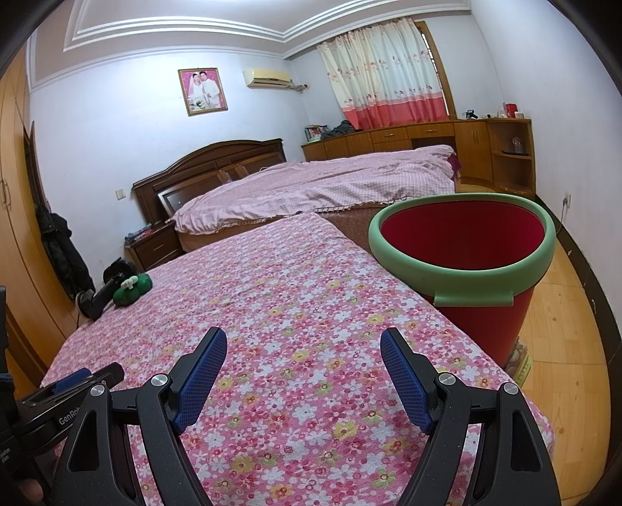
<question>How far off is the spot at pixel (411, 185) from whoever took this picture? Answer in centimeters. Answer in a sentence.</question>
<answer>The spot at pixel (411, 185) appears at a camera distance of 72.6cm.</answer>
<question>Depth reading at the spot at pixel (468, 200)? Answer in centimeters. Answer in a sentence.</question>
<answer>Looking through the camera, the spot at pixel (468, 200) is about 31.7cm away.</answer>
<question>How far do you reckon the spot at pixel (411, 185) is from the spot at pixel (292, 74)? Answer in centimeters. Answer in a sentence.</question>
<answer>The actual distance between the spot at pixel (411, 185) and the spot at pixel (292, 74) is close to 380.1cm.</answer>
